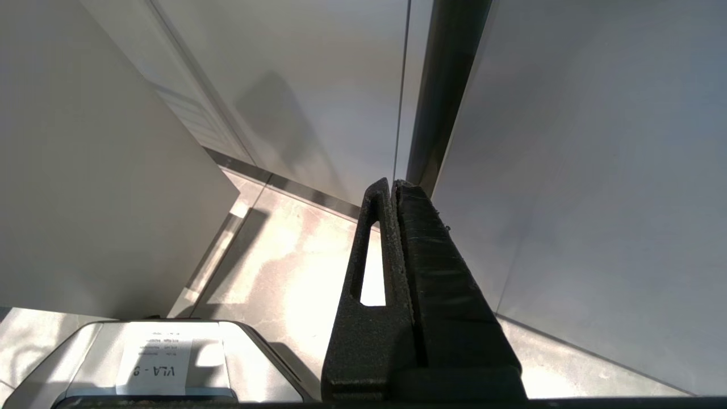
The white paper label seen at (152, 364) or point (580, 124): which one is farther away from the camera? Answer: My answer is the white paper label seen at (152, 364).
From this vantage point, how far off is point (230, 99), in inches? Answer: The depth is 22 in.
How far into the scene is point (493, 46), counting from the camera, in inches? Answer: Roughly 8 in from the viewpoint.
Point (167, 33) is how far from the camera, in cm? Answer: Its depth is about 47 cm.
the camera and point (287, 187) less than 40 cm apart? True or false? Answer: false
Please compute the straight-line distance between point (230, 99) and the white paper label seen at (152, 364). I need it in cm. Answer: My estimate is 41 cm.
